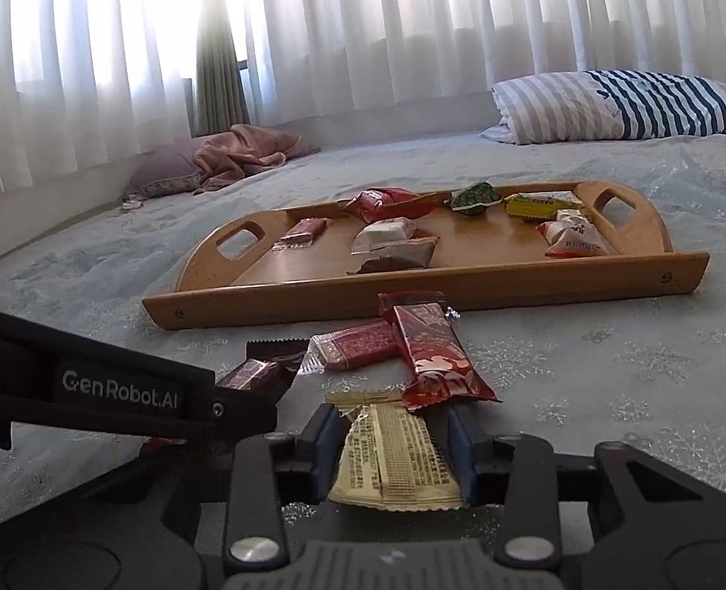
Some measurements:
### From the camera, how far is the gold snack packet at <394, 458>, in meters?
0.130 m

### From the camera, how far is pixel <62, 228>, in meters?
1.121 m

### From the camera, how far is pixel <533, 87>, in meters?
1.208 m

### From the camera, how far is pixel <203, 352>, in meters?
0.271 m

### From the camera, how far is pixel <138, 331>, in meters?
0.317 m

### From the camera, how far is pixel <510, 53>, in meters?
1.513 m

